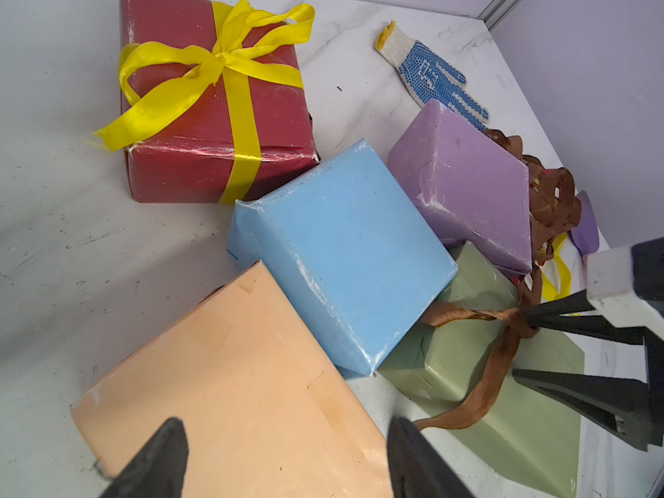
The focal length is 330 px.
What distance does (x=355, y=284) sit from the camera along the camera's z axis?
0.229 meters

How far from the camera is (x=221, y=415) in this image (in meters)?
0.174

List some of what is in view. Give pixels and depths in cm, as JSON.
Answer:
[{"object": "tied yellow bow", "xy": [217, 63], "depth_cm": 21.9}, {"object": "peach box", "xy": [237, 392], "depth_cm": 18.2}]

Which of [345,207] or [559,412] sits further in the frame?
[559,412]

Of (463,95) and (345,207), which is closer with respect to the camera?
(345,207)

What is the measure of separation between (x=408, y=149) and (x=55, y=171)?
0.325 meters

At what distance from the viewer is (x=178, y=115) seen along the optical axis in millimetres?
194

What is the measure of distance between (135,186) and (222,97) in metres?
0.086

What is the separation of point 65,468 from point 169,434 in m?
0.172

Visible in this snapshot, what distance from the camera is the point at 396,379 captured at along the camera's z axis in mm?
294

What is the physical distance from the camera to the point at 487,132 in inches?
20.71

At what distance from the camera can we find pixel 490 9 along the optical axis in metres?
0.714

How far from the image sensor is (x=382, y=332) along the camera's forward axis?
22.7cm

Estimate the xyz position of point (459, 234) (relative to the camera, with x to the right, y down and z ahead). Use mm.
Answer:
(114, -12, 319)

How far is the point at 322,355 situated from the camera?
216 mm

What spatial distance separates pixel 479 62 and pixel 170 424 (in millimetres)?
711

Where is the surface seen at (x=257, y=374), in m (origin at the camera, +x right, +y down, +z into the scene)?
(-0.045, 0.070, 0.190)

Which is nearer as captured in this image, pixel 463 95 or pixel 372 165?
pixel 372 165
